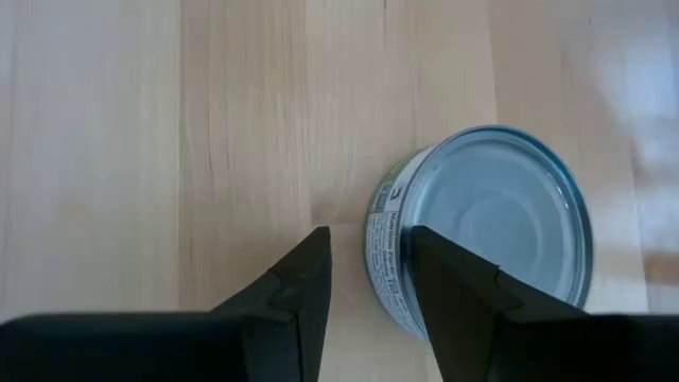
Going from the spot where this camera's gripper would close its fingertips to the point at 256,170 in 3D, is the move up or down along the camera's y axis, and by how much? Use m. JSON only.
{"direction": "up", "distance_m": 0.027}

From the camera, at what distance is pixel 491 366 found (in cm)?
6.4

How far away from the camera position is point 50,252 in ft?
0.37

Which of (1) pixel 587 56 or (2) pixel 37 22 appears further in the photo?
(1) pixel 587 56

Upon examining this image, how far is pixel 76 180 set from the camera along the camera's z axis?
0.12 metres

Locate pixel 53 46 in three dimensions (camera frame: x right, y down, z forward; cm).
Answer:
(-9.8, -5.0, 11.7)

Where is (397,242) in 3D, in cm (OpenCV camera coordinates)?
(1.9, 1.7, 11.5)

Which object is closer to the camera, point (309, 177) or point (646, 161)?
point (309, 177)

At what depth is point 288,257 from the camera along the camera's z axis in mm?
83

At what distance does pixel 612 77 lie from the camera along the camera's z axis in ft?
0.65

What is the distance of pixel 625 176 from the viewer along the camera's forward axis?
196 mm

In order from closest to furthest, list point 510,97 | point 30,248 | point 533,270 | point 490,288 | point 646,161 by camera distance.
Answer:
1. point 490,288
2. point 30,248
3. point 533,270
4. point 510,97
5. point 646,161

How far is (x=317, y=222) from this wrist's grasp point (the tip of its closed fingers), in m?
0.04

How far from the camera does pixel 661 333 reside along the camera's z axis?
0.113 feet

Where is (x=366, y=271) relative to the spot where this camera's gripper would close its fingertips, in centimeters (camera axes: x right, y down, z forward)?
(0.0, 1.4, 3.3)

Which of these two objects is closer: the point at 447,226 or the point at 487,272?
the point at 487,272

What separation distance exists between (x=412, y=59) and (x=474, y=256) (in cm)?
10.8

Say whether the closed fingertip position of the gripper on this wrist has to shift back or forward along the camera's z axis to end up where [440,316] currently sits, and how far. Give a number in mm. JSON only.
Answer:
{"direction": "back", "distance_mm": 22}

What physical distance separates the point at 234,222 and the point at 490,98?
13.5cm

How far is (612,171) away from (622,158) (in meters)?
0.01

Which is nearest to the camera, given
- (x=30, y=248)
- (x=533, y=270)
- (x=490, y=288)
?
(x=490, y=288)

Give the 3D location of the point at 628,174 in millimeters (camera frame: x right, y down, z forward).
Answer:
(167, -10, 197)

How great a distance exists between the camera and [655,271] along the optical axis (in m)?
0.20

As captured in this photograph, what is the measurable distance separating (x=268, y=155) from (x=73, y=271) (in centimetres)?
7.7

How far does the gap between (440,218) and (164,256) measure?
99mm

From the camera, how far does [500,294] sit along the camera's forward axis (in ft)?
0.21

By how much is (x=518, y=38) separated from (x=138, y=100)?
7.18 inches
